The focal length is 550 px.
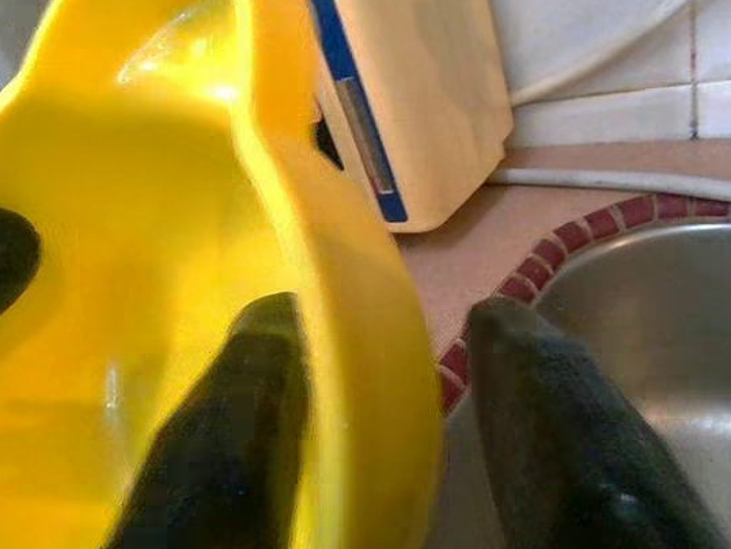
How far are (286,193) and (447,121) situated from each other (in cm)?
27.7

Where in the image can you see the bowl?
[152,166]

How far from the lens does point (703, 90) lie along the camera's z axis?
34.4 centimetres

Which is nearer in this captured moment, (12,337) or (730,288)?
(12,337)

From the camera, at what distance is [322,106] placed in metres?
0.31

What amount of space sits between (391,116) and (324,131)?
0.153 ft

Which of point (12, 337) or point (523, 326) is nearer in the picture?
point (523, 326)

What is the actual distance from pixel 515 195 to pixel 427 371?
0.32m

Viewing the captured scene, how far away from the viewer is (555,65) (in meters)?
0.39

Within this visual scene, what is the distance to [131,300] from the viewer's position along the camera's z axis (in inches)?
5.55

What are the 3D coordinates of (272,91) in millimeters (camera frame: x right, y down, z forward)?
(-14, -27, 80)

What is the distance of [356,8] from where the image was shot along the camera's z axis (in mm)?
269

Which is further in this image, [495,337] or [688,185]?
[688,185]

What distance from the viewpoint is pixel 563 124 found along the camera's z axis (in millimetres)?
407

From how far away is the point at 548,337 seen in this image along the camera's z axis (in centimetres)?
8.1

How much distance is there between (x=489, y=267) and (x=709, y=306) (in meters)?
0.13

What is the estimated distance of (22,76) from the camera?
0.12 m

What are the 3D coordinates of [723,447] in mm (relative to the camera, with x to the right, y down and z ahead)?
(218, 106, 338)
